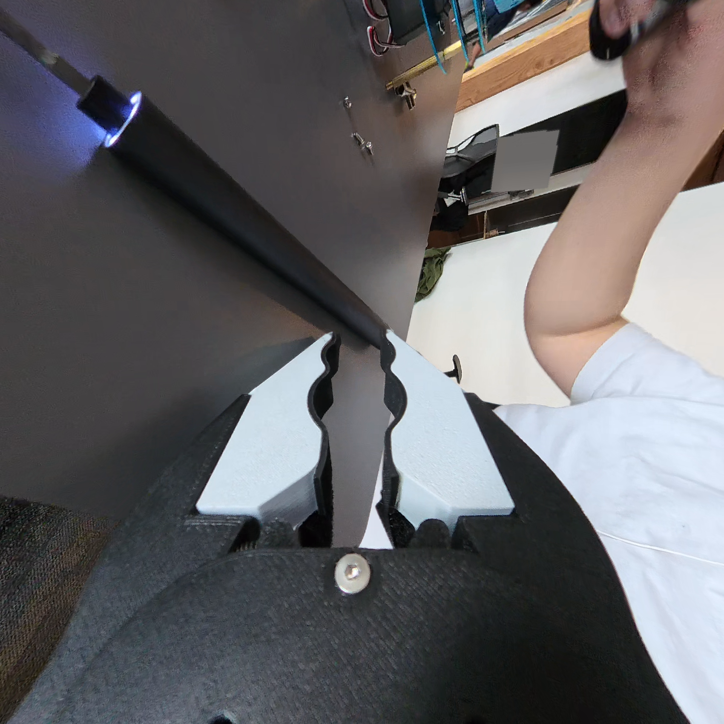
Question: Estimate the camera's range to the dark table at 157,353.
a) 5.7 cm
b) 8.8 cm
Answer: b

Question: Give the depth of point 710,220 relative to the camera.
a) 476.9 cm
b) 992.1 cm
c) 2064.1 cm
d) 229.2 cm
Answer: d

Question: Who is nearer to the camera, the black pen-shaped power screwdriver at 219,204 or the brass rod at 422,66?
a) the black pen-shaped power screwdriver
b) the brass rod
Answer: a

